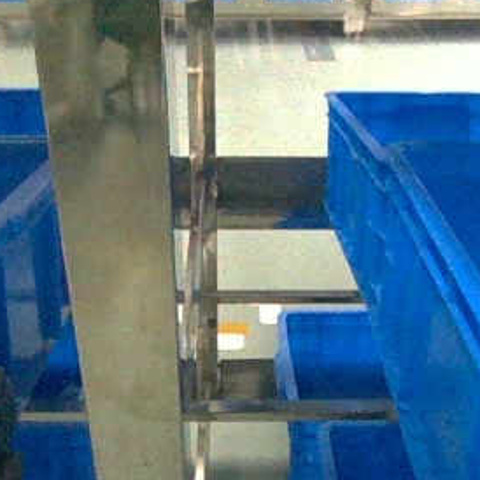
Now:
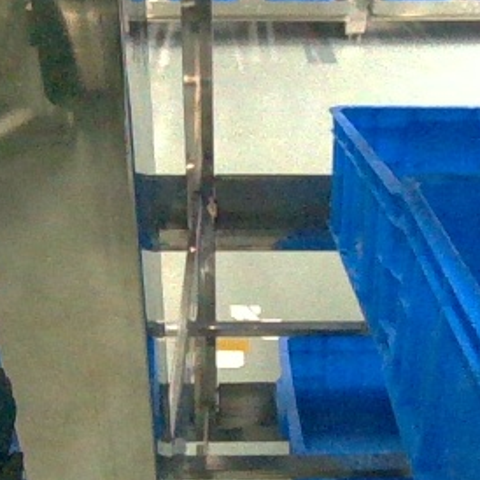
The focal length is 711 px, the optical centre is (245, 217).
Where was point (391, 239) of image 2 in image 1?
[379, 204]
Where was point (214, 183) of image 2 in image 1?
[216, 164]
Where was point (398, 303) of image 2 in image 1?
[384, 258]
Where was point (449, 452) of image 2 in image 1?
[425, 376]
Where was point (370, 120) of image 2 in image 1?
[363, 104]
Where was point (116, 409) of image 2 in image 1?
[146, 266]
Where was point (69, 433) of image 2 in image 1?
[109, 287]
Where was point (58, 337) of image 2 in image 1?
[104, 204]
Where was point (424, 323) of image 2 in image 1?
[405, 269]
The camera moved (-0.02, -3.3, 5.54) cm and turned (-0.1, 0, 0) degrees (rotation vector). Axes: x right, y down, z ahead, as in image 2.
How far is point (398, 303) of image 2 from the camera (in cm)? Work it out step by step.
Match in image 1: (384, 258)
Lens distortion: small
With the camera's turn undone = (384, 258) rotated by (0.1, 0, 0) degrees = (384, 257)
Shift in y = 257 − 303 = -46 px
Pixels from centre = 257 − 217 = 40 px
Depth = (focal length × move down − pixels from centre × move ahead) ÷ shift = (711 × (-3.3) − 40 × 5.54) ÷ (-46) = (-2346.3 − 221.6) ÷ (-46) = -2567.9 ÷ (-46) = 55.8 cm
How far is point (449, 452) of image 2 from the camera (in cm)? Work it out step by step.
Match in image 1: (425, 376)
Lens distortion: small
With the camera's turn undone = (425, 376) rotated by (0.1, 0, 0) degrees = (425, 375)
Shift in y = 375 − 452 = -77 px
Pixels from centre = 375 − 217 = 158 px
Depth = (focal length × move down − pixels from centre × move ahead) ÷ shift = (711 × (-3.3) − 158 × 5.54) ÷ (-77) = (-2346.3 − 875.32) ÷ (-77) = -3221.62 ÷ (-77) = 41.8 cm
